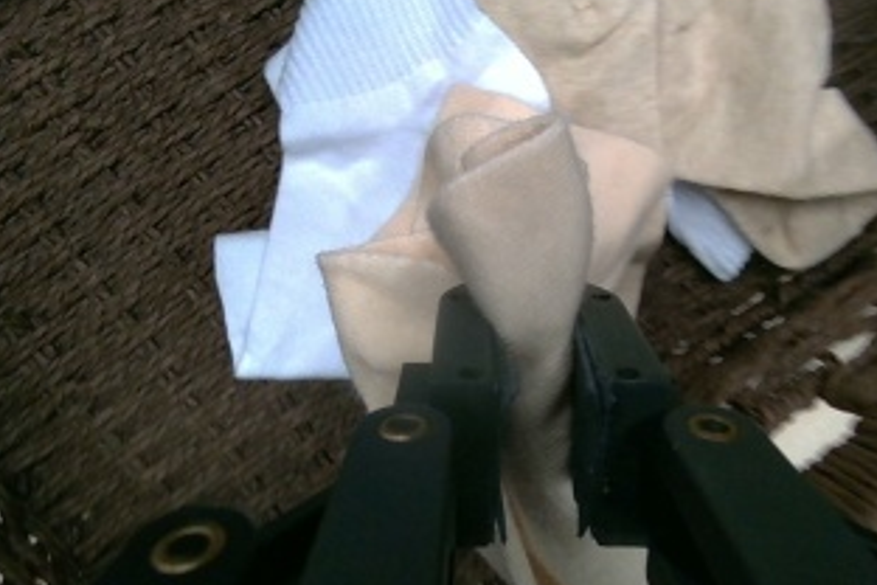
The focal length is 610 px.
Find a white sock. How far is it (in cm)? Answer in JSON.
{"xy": [704, 229], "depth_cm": 22.2}
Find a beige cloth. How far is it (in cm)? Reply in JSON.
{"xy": [529, 217], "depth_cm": 9.6}
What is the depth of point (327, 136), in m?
0.196
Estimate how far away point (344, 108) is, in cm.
19.4
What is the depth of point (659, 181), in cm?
18.4
